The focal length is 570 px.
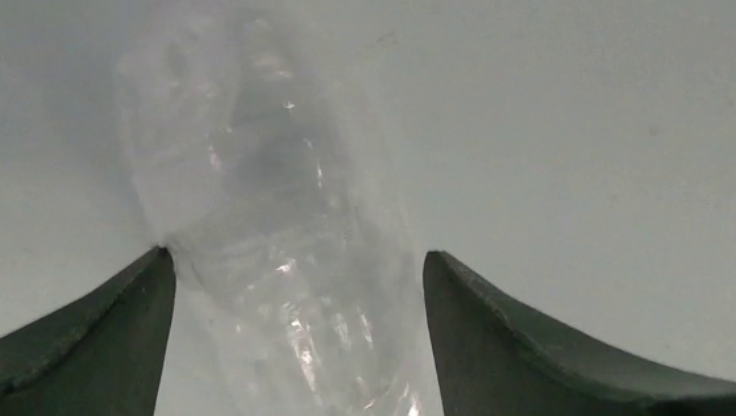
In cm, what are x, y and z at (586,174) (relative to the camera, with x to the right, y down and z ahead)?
(6.3, -1.0, 17.2)

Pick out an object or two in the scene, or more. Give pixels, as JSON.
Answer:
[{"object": "clear bottle", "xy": [275, 204]}]

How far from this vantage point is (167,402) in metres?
0.226

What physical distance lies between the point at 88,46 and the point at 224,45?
1.85 inches

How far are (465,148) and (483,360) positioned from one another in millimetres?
86

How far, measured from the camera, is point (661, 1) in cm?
15.3

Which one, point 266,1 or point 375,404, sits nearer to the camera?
point 266,1

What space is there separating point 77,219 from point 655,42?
0.632ft

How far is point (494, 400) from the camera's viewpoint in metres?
0.094

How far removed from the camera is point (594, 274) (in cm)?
18.4

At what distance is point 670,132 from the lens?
166mm

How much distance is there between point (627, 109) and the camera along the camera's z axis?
16.4cm

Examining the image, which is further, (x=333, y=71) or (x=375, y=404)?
(x=375, y=404)

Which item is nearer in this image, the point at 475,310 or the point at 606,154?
the point at 475,310

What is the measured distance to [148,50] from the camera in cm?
17.1

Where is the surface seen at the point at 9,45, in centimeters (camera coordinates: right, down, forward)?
(-11.9, -5.4, 17.5)

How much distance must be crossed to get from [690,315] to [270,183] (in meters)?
0.137

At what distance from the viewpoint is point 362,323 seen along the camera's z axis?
19.3 cm
